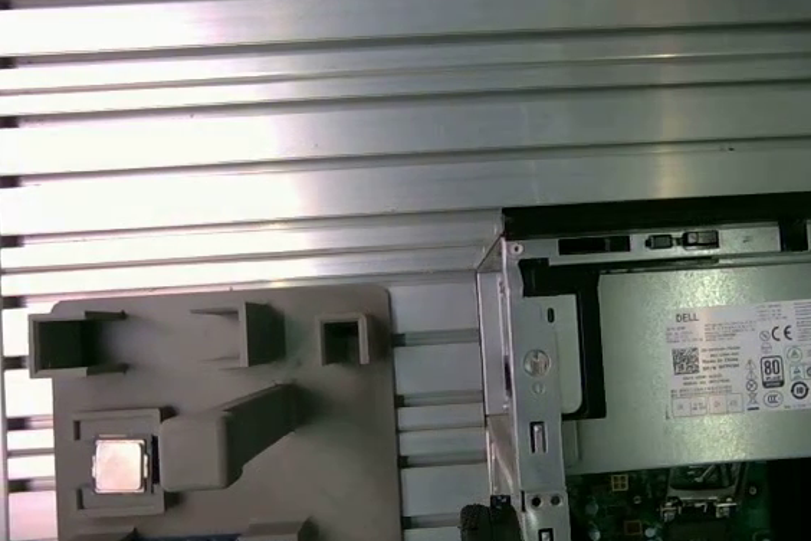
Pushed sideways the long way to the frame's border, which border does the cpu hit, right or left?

right

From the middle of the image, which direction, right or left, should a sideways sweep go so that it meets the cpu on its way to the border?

left

